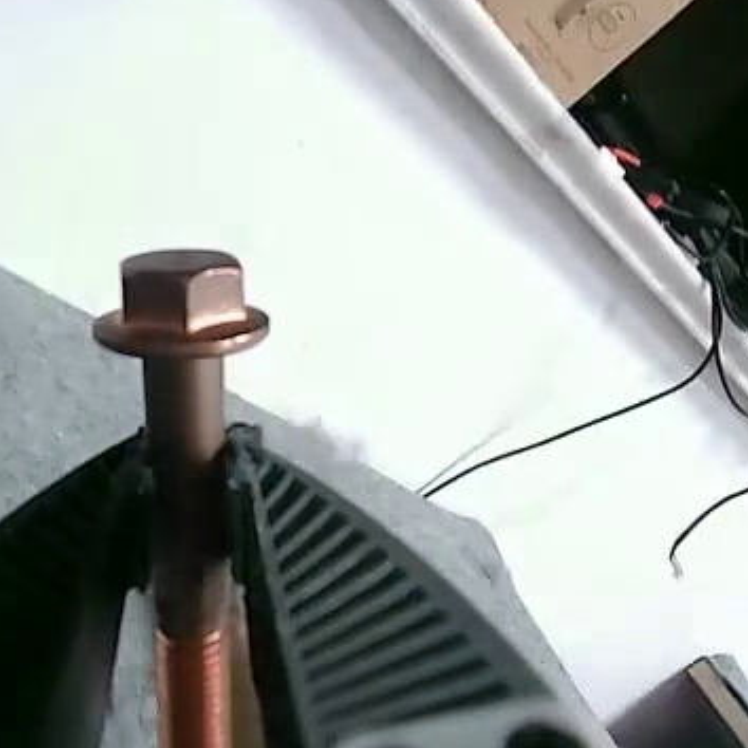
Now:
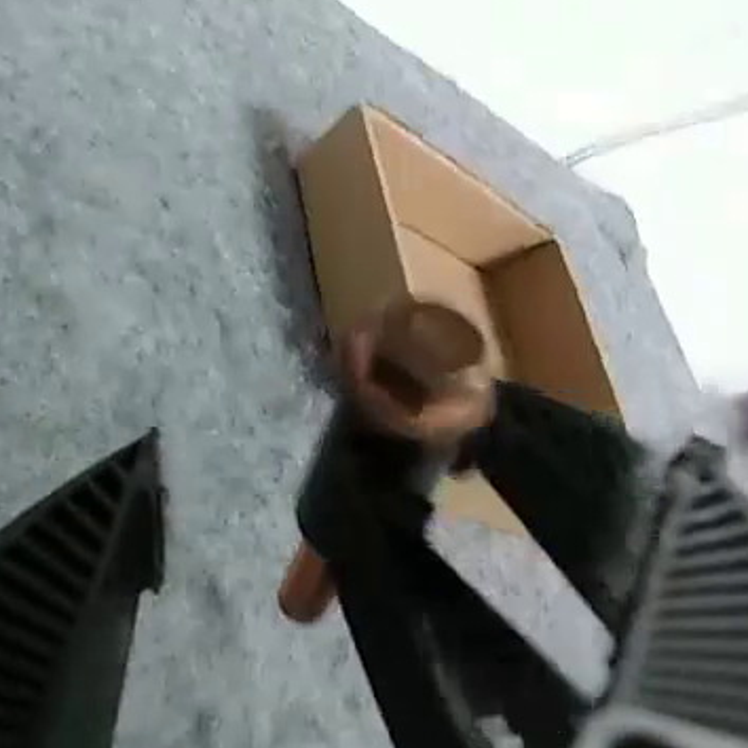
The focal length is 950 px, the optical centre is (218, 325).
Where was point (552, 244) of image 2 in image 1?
hidden
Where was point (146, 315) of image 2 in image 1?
hidden
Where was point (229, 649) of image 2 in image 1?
out of view
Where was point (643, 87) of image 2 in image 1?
[476, 424]
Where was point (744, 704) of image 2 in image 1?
on the gripper
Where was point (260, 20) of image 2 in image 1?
[128, 397]
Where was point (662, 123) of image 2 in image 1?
[499, 453]
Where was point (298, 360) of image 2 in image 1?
hidden
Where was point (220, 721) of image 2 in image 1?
out of view
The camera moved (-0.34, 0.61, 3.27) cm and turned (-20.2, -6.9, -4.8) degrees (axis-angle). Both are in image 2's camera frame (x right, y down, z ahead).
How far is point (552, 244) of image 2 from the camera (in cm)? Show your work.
Same point in image 1: hidden, so can't triangulate
Depth ≈ 48.1 cm
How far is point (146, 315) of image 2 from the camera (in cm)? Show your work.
Same point in image 1: hidden, so can't triangulate
Depth ≈ 29.3 cm
